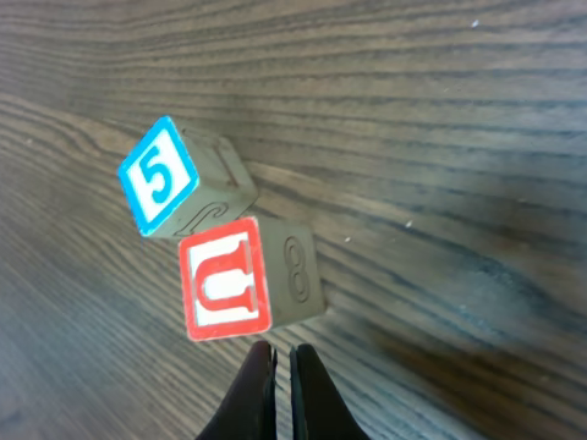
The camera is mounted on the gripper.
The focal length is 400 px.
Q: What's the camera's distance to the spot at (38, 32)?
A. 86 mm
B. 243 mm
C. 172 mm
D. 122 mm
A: B.
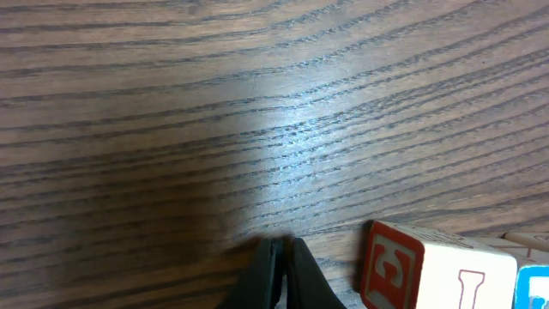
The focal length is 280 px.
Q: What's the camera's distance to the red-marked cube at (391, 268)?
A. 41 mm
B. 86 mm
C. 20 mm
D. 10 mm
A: B.
